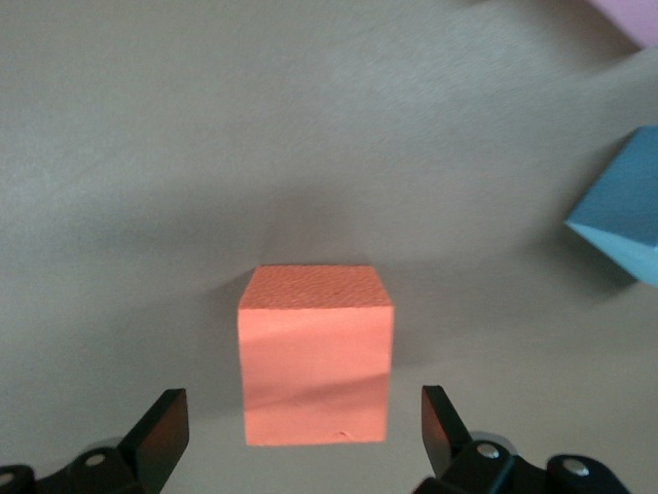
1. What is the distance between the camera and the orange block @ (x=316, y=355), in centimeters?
Close to 15.8 cm.
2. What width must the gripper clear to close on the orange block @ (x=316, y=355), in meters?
It measures about 0.060 m.
